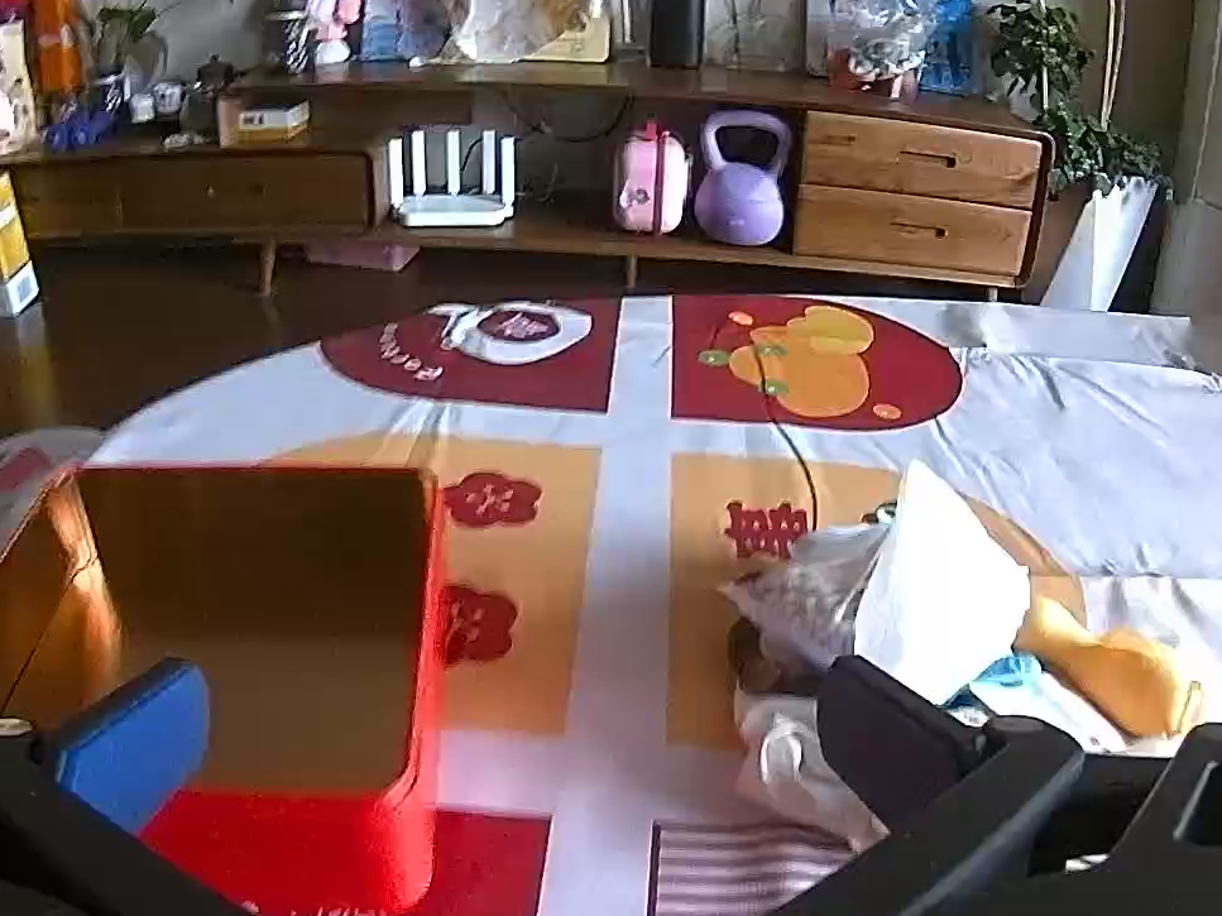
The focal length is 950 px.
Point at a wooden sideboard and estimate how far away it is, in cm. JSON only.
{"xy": [904, 191], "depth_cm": 167.7}
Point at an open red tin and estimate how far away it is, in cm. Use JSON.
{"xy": [271, 609], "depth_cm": 41.8}
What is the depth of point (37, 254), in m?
2.126
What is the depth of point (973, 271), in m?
1.727
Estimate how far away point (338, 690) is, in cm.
37.5
